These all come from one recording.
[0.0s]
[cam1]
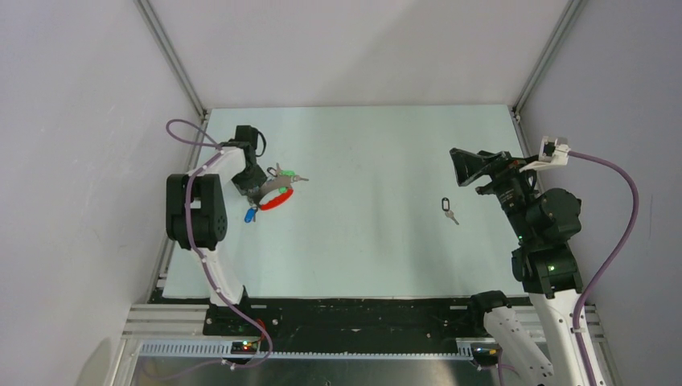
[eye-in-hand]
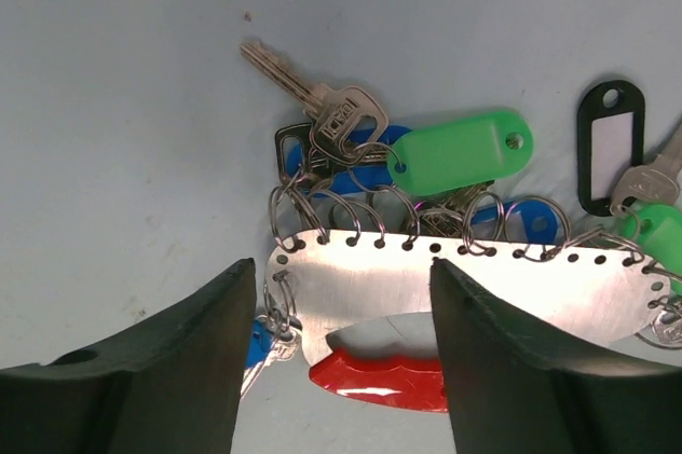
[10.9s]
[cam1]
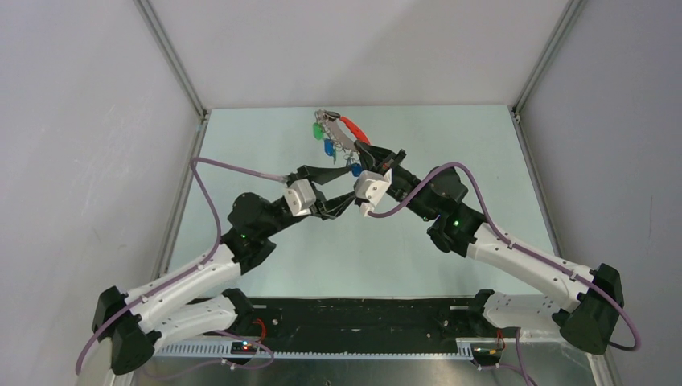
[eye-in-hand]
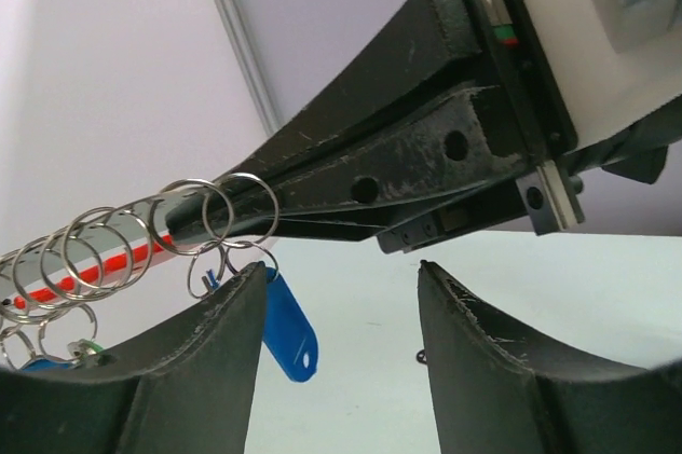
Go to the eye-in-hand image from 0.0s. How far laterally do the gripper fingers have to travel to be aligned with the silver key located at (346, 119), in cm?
0.1 cm to the right or so.
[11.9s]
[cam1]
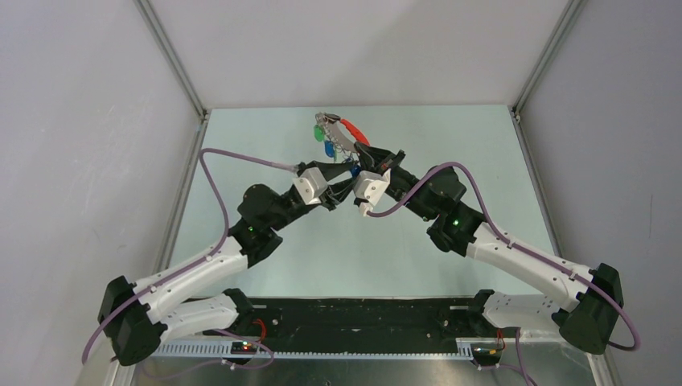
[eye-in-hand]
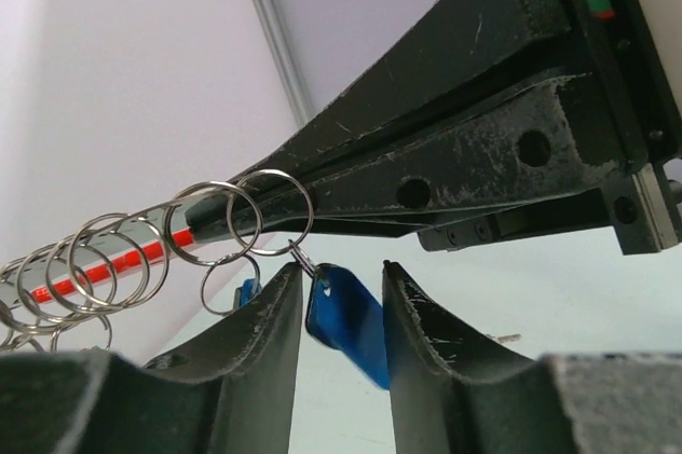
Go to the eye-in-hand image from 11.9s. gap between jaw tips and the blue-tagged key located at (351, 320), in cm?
Roughly 1.6 cm.
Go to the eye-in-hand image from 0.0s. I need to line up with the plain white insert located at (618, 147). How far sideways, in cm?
Maybe 9.4 cm to the right.
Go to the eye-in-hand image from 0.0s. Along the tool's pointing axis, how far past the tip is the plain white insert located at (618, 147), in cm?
About 3.8 cm along the axis.
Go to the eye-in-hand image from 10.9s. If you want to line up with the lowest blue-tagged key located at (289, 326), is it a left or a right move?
Easy: left.
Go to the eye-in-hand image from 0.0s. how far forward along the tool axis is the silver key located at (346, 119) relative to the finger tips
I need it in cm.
Something like 4.2 cm.
